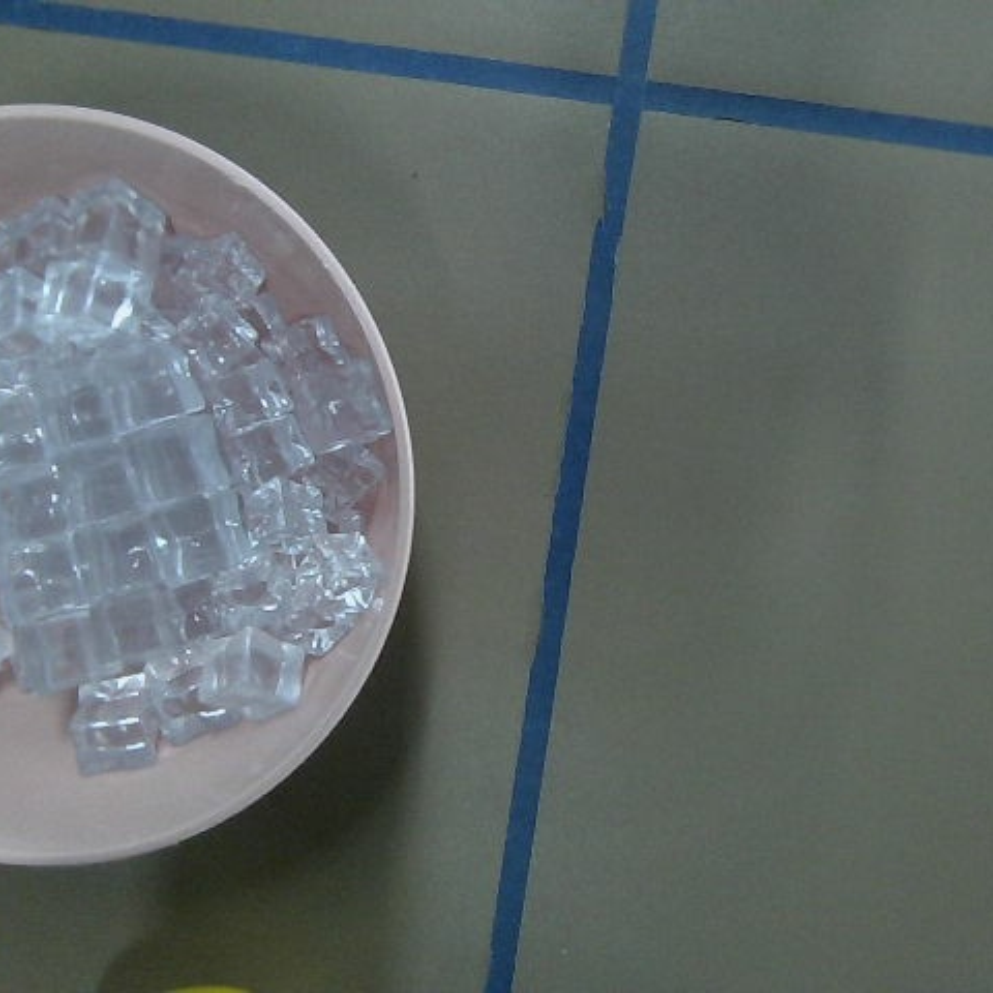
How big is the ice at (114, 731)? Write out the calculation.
Actual span ~ 2.8 cm
Endpoints: (104, 682), (122, 769)
Span in pixels = sqrt((122 - 104)**2 + (769 - 682)**2) = 89 px
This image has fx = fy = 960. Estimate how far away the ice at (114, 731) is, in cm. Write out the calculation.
Distance from the camera = focal length * actual span / span in pixels = 960 * 2.8 / 89 = 30.2 cm
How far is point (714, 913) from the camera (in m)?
0.351
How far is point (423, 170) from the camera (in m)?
0.342
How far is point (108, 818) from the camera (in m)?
0.278
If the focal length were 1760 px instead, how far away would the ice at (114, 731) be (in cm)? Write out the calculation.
Distance from the camera = focal length * actual span / span in pixels = 1760 * 2.8 / 89 = 55.4 cm
